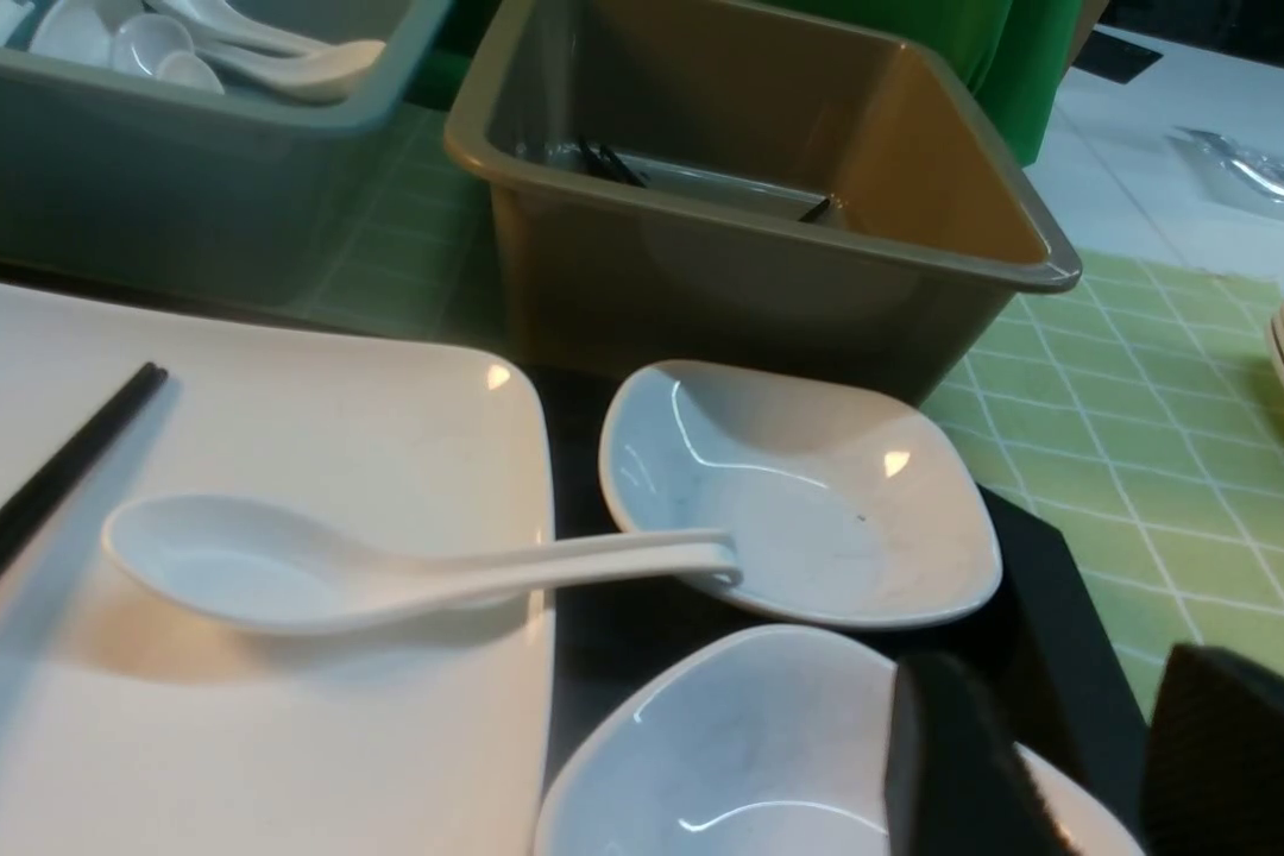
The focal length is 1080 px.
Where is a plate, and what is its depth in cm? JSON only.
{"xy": [798, 461], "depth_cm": 39.1}
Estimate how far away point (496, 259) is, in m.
0.509
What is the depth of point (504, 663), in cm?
29.3
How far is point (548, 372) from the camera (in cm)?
41.0
